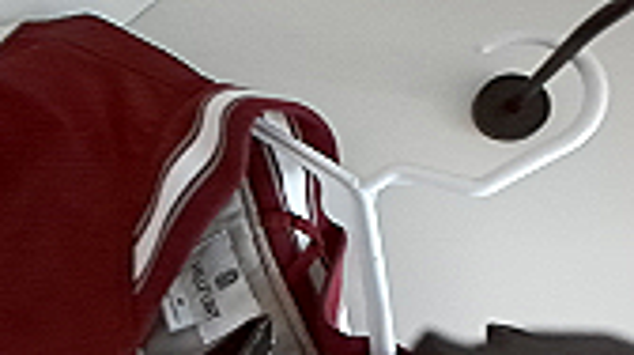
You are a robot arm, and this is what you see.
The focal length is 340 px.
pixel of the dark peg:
[511, 103]
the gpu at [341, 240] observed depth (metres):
not in view
